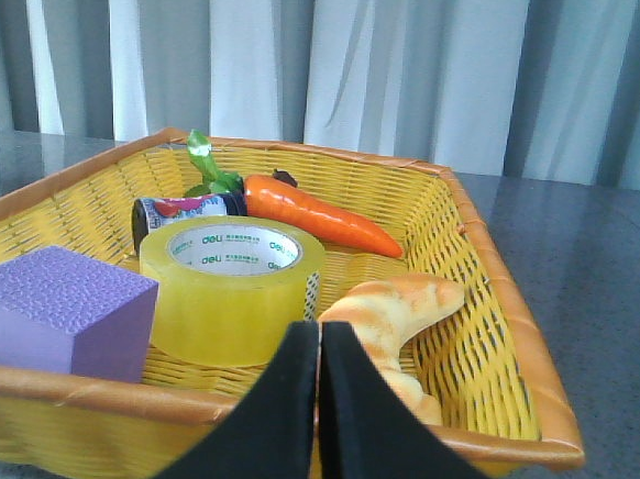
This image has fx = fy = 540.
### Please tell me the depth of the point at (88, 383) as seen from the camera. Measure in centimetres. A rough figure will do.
Looks like 18 cm.

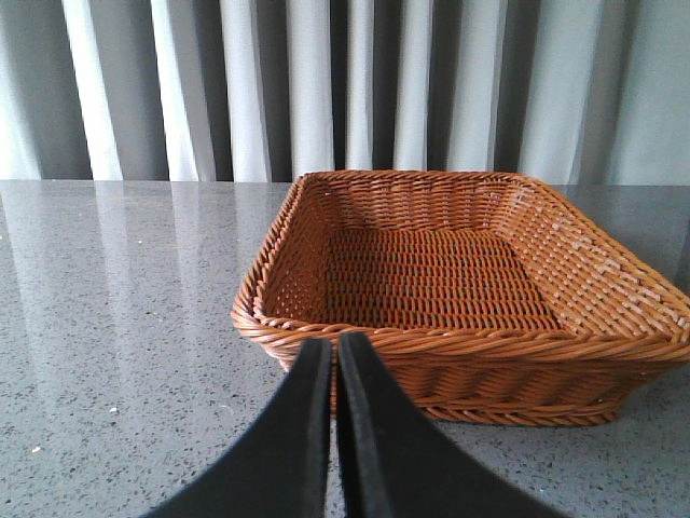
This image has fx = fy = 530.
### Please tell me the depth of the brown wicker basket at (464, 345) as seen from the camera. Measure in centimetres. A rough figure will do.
Looks like 25 cm.

